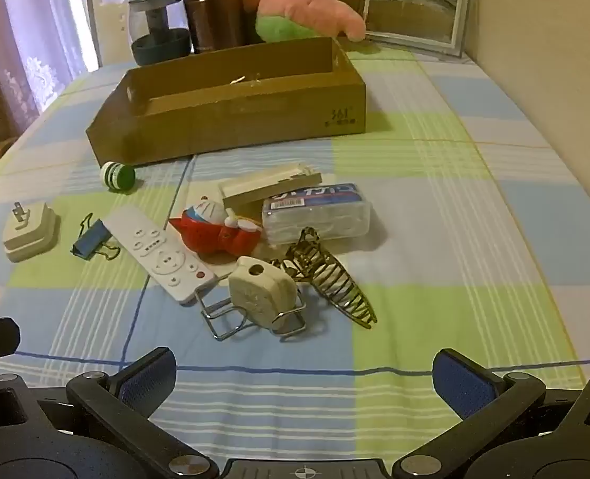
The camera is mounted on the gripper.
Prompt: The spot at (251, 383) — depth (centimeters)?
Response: It's 25 cm away.

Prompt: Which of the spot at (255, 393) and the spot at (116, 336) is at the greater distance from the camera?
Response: It's the spot at (116, 336).

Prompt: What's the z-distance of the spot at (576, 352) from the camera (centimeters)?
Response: The depth is 23 cm.

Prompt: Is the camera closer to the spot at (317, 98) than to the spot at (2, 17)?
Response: Yep

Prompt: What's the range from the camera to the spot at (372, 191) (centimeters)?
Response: 38 cm.

